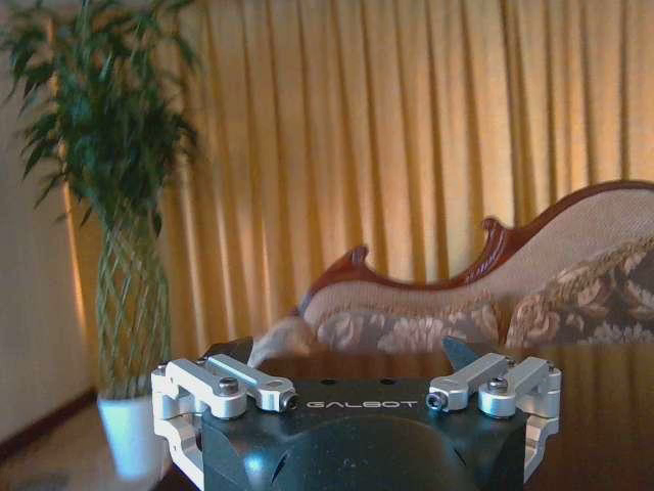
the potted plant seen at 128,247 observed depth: 173 cm.
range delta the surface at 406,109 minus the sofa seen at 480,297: 64 cm.
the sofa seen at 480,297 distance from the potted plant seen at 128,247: 148 cm.
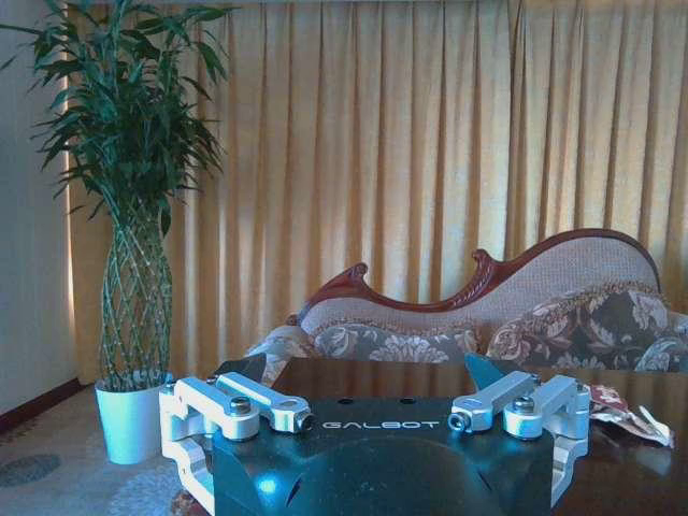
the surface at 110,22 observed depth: 170 cm.
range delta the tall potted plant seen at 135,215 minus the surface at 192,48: -54 cm.
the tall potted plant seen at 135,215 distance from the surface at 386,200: 133 cm.
